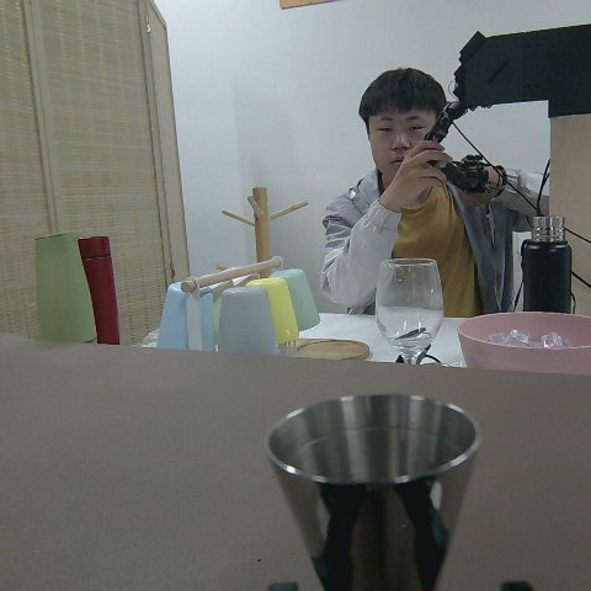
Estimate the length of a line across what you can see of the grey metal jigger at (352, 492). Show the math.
True size ≈ 3.6 cm
Endpoints: (285, 492), (463, 492)
Size in the image = 463 - 285 = 178 px
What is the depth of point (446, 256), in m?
1.300
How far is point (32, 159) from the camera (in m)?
1.464
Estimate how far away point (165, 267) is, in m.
1.932
